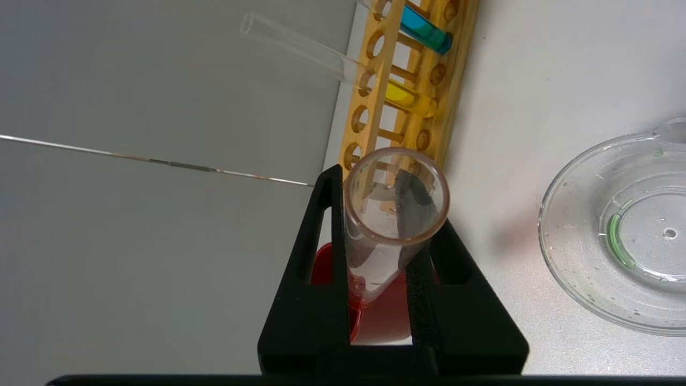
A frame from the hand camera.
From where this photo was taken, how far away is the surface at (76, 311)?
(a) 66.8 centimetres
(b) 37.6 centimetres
(b) 37.6 centimetres
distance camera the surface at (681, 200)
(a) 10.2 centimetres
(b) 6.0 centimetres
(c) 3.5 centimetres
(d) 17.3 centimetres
(d) 17.3 centimetres
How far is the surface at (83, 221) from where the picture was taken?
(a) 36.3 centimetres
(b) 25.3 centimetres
(a) 36.3 centimetres
